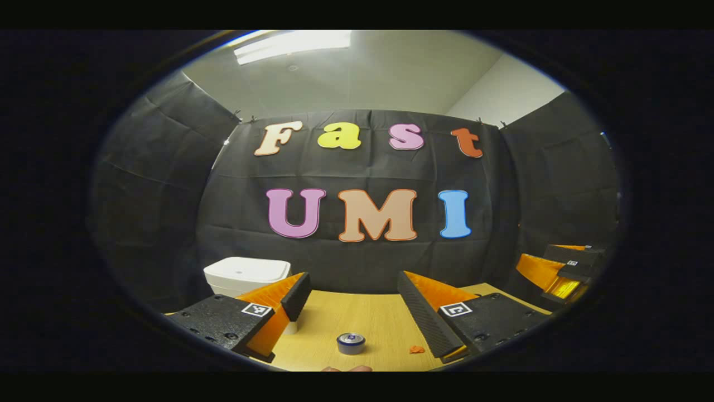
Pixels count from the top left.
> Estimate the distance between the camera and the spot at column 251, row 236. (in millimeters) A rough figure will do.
786
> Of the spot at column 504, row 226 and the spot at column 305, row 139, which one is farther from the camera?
spot at column 305, row 139
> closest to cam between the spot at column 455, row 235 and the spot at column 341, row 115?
spot at column 455, row 235
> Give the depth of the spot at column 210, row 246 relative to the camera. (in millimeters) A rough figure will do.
740
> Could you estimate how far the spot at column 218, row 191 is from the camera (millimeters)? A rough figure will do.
823
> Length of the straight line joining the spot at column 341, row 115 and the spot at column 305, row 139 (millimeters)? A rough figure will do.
272
